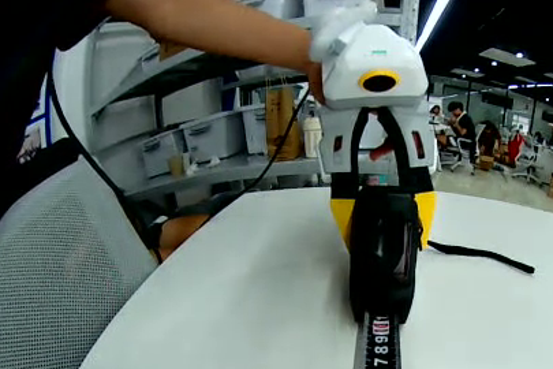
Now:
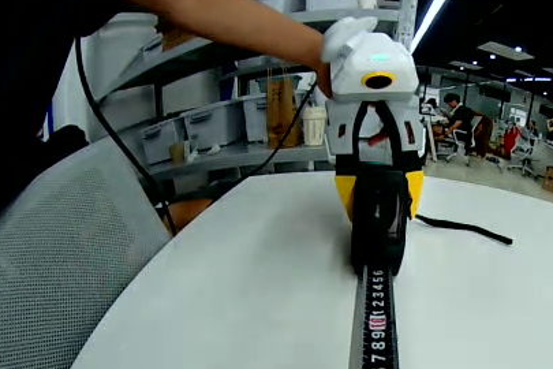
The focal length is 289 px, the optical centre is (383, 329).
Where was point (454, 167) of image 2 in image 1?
[458, 177]
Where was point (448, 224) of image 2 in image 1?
[462, 251]
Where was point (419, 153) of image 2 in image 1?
[430, 170]
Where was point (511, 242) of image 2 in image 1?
[531, 268]
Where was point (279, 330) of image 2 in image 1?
out of view
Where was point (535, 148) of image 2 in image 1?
[540, 155]
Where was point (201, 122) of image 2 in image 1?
[200, 133]
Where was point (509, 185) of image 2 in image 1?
[515, 195]
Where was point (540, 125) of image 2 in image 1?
[543, 131]
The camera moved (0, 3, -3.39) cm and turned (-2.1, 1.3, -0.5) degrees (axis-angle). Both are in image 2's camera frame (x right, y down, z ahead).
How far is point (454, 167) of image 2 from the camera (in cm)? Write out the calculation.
In image 1: (458, 177)
Lens distortion: too large to triangulate
Depth ≈ 352.6 cm
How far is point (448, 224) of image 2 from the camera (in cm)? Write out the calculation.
In image 1: (462, 251)
Lens distortion: too large to triangulate
Depth ≈ 32.7 cm
